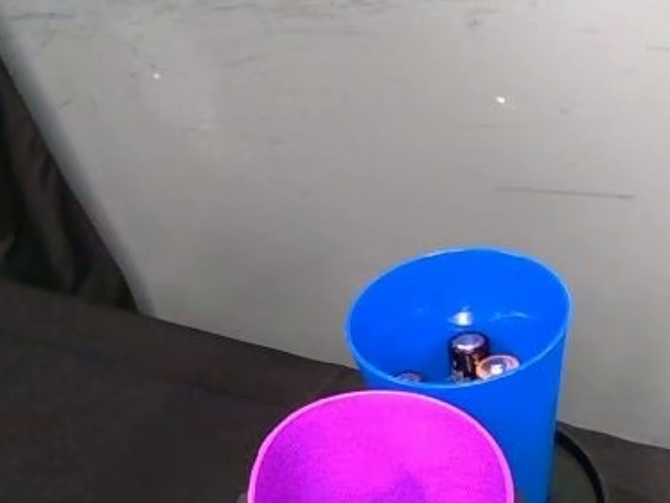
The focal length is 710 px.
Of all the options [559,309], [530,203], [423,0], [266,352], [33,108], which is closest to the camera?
[559,309]

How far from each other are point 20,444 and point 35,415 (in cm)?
2.6

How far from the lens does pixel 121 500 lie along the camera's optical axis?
1.322 feet

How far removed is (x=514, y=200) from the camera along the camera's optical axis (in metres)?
0.671

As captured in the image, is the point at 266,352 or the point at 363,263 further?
the point at 363,263

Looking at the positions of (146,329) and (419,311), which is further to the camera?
(146,329)

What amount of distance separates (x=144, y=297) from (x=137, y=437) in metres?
0.730

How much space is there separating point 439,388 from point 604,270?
1.763ft

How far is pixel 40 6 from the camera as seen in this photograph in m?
0.848

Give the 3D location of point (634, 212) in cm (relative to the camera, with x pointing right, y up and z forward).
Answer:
(26.0, 3.3, 61.6)

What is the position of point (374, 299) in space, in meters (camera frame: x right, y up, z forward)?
(0.013, -0.015, 0.227)

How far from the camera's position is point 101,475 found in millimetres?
423

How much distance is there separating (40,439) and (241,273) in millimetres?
521

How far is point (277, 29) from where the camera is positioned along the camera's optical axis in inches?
27.29

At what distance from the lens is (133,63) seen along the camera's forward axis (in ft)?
2.705

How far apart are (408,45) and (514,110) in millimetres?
109

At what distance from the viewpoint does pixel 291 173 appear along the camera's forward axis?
80.1 centimetres

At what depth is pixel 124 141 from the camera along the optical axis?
0.925m

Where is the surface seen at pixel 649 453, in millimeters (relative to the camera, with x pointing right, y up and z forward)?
(156, -101, 347)

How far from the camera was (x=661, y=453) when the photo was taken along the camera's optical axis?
34.7 centimetres

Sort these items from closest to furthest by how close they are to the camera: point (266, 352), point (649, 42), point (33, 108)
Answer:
1. point (266, 352)
2. point (649, 42)
3. point (33, 108)

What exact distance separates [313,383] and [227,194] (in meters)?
0.480
